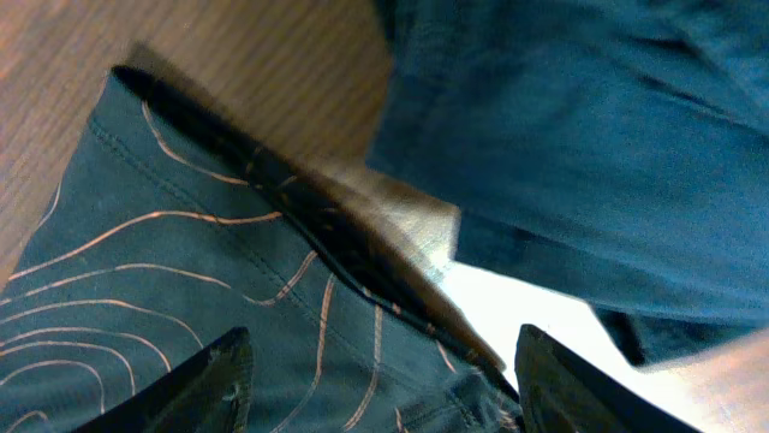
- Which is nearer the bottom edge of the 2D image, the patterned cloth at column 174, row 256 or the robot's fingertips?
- The robot's fingertips are nearer the bottom of the 2D image than the patterned cloth at column 174, row 256.
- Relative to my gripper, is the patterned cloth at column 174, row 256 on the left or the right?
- Easy: left.
